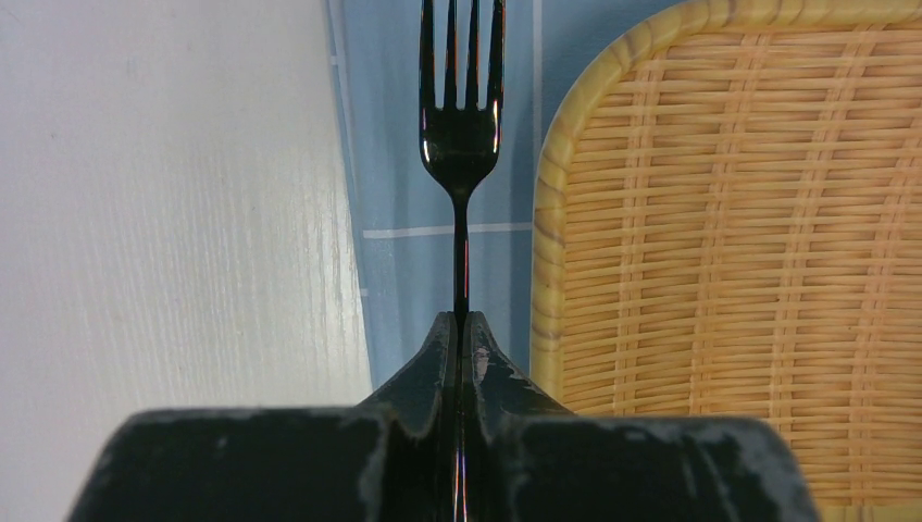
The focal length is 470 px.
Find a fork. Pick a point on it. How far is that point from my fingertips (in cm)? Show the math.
Where the fingertips would meet: at (462, 321), depth ~ 14.9 cm
Fork: at (459, 131), depth ~ 13.4 cm
Forward = object depth - fingertip depth = 13.4 - 14.9 = -1.5 cm
Right of the fingertips ~ -0.1 cm
Down from the fingertips ~ -5.6 cm
Distance = sqrt(forward**2 + right**2 + down**2) = sqrt((-1.5)**2 + (-0.1)**2 + (-5.6)**2) = 5.8 cm
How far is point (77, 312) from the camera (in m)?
0.179
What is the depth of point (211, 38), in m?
0.156
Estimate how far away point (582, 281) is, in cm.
15.9
